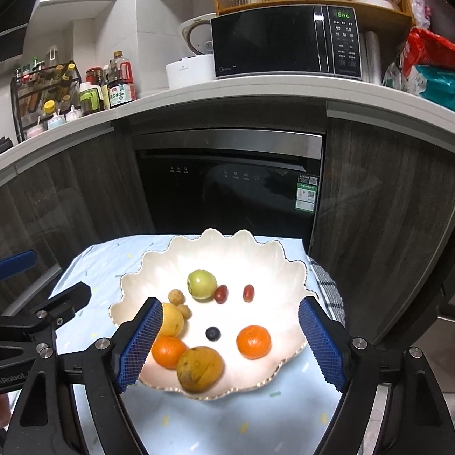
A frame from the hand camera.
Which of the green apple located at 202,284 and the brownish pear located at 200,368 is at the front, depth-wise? The brownish pear
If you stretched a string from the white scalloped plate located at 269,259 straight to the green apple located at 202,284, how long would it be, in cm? About 11.5 cm
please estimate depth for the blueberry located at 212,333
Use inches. About 11.0 in
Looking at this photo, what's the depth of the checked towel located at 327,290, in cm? About 34.1 cm
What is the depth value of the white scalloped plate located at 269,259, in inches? About 13.6 in
